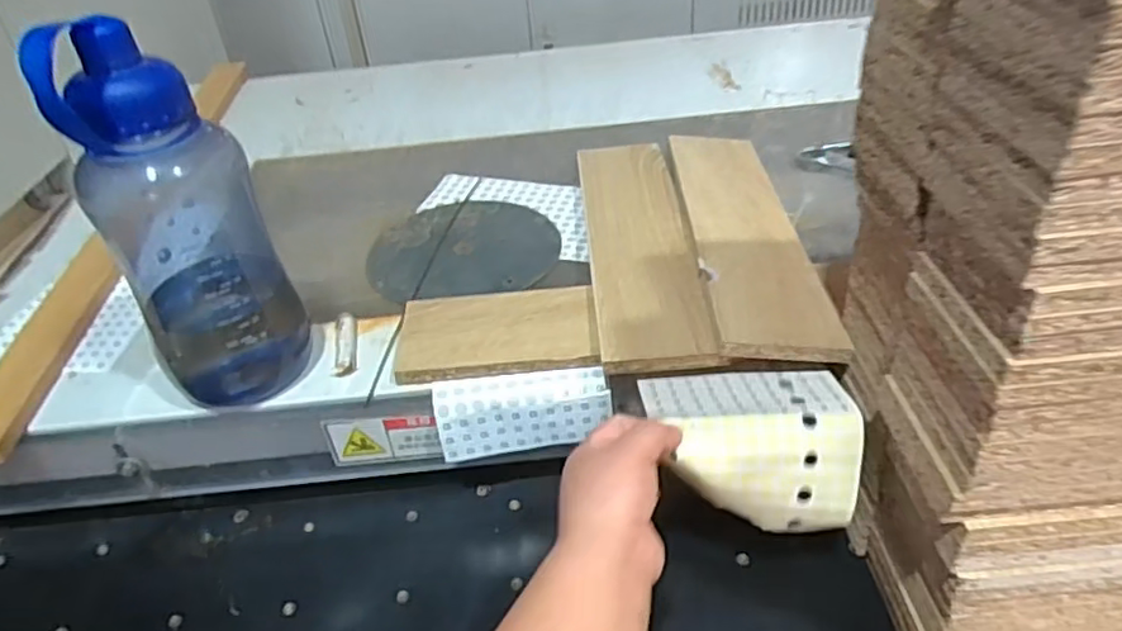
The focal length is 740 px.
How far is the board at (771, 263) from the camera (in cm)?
65.8
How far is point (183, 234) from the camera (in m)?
0.464
